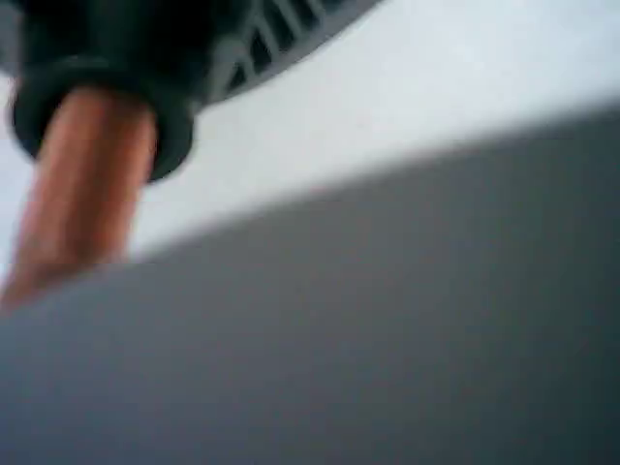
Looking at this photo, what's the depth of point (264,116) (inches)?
Approximately 13.6 in.
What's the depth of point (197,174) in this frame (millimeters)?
Approximately 317 mm.
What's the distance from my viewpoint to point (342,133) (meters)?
Approximately 0.324 m.
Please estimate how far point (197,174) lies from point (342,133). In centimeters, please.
Approximately 11.0 cm.
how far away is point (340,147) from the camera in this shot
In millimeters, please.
Approximately 319 mm.
